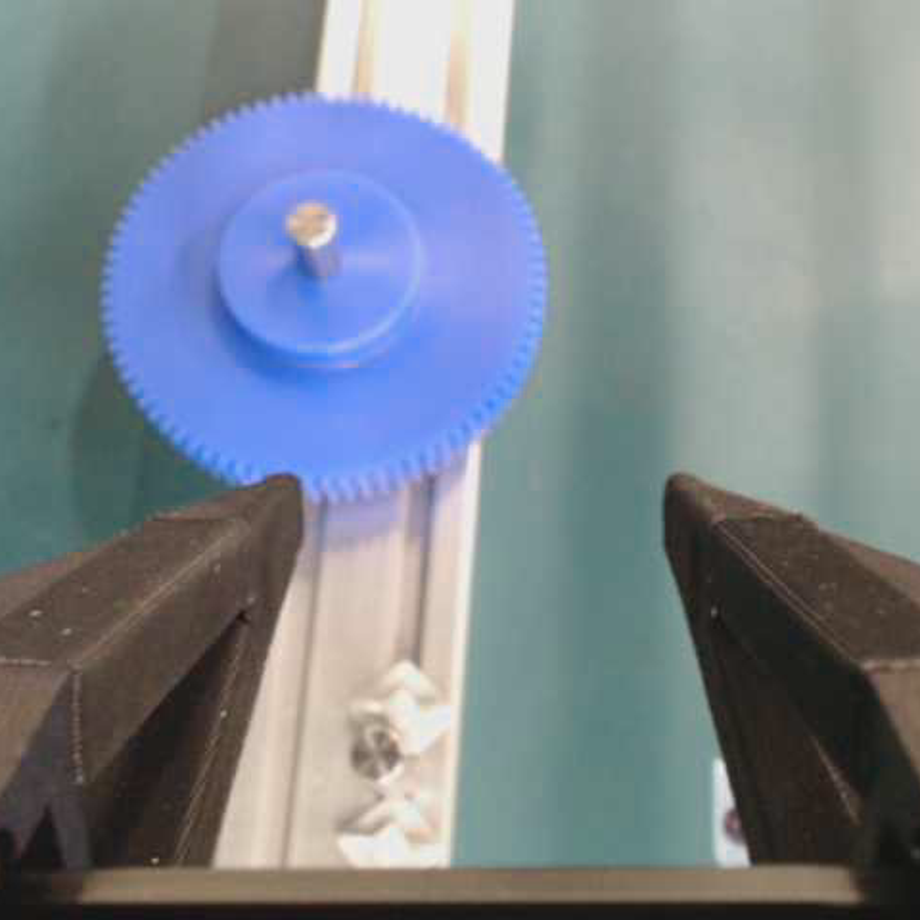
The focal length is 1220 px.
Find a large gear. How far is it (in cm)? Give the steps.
Position in the image: (353, 378)
Edge pixels: (107, 257), (539, 334)
Size in pixels = sqrt((539 - 107)^2 + (334 - 257)^2) = 439 px
Physical size: about 11.6 cm
Distance = focal length * physical size / size in pixels = 1220 * 11.6 / 439 = 32.2 cm
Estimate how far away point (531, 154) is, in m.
0.38
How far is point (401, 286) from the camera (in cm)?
30.4
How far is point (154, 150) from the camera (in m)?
0.38
